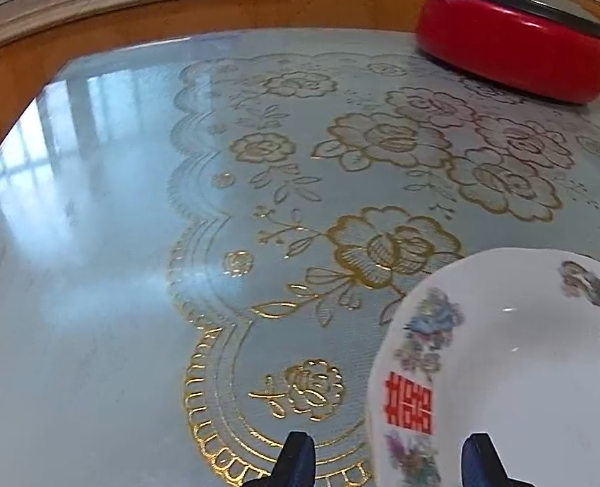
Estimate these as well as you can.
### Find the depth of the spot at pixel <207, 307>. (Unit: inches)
Somewhere near 9.5 inches.

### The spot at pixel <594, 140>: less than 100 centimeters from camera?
yes

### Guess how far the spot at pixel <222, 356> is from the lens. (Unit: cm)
It's roughly 21.7 centimeters from the lens.

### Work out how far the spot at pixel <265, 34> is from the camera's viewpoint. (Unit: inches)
Somewhere near 28.3 inches.

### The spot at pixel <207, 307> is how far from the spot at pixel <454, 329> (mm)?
Straight line: 136 millimeters.

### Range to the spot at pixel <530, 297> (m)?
The spot at pixel <530, 297> sits about 0.187 meters away.

